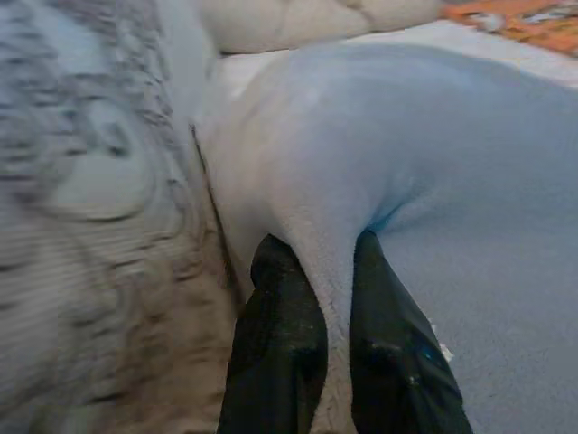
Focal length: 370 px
> What's the spatial distance between the spot at (x=298, y=287) and the spot at (x=461, y=132) (meters)? Answer in JSON.
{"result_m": 0.083}
> What's the spatial distance between the spot at (x=303, y=195) and the spot at (x=410, y=336) (meters)? Answer in JSON.
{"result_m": 0.032}
> What's the spatial distance between the spot at (x=521, y=318) and the spot at (x=262, y=16) (meters)? Answer in JSON.
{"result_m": 0.954}
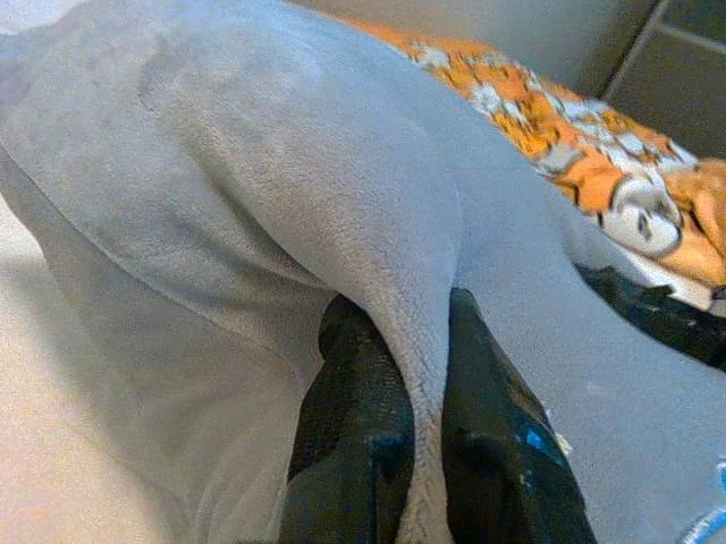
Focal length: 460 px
> What's the spatial distance between the spot at (x=227, y=183) and the spot at (x=303, y=195) (meters)? Answer in JSON.
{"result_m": 0.028}
> What's the spatial distance between the spot at (x=619, y=399) and the spot at (x=73, y=168) (meters)? Answer in JSON.
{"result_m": 0.159}
> What's the spatial distance between the spot at (x=133, y=247) and the spot at (x=631, y=188) (meters)? Answer in JSON.
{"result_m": 0.683}
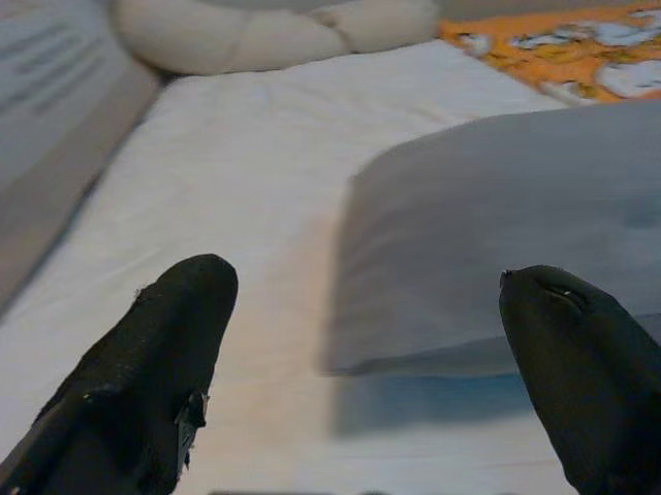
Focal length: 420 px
> What's the spatial distance between the spot at (x=65, y=193) and the spot at (x=566, y=423) (meters)? Answer in JSON.
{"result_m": 0.594}
> What's the spatial distance between the spot at (x=539, y=172) and the spot at (x=268, y=92) (meters)? Answer in JSON.
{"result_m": 0.717}
> What's the spatial distance between the spot at (x=218, y=188) and the spot at (x=360, y=98) (meters)? Answer in JSON.
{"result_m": 0.352}
